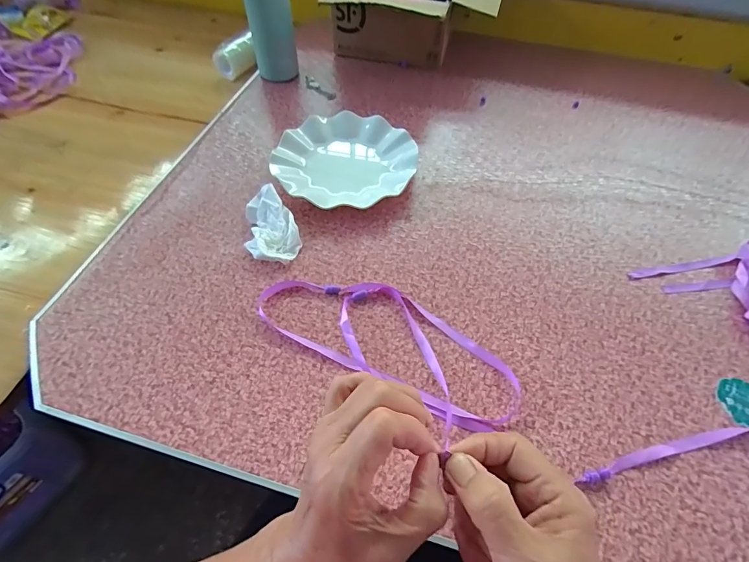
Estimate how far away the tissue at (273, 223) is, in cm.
44.4
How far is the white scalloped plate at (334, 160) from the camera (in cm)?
51.2
